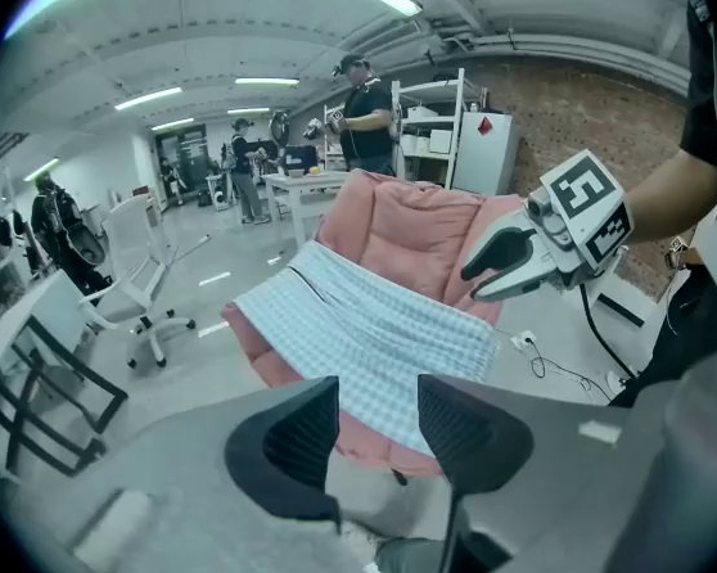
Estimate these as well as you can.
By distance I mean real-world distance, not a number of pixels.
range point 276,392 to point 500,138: 94.4 inches
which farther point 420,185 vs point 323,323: Point 420,185
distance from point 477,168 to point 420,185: 66.4 inches
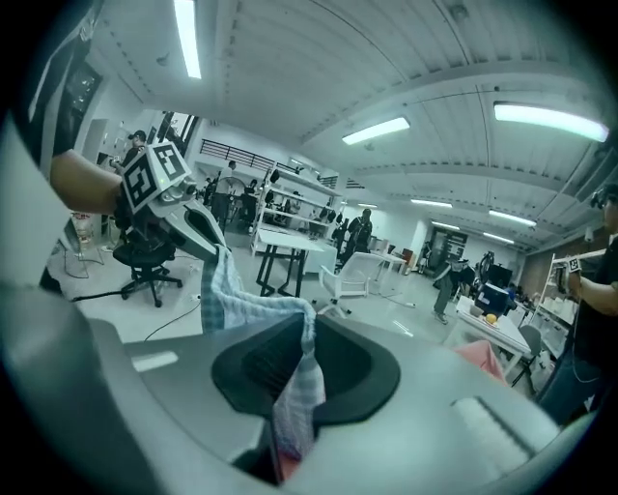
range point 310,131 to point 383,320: 151.1 inches
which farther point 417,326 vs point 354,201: Point 354,201
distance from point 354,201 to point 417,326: 172.2 inches
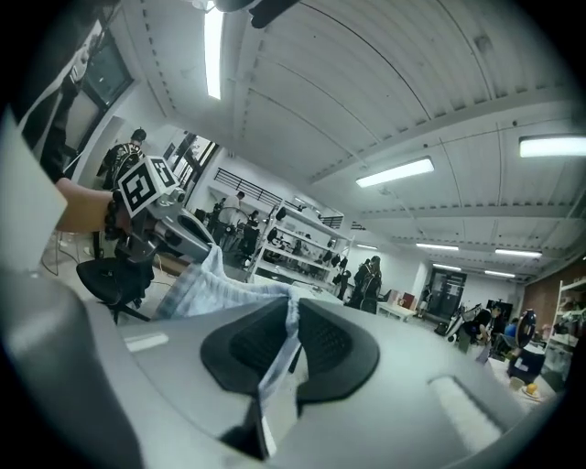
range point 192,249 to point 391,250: 236.5 inches
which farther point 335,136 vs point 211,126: Point 211,126
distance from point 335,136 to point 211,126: 103.1 inches
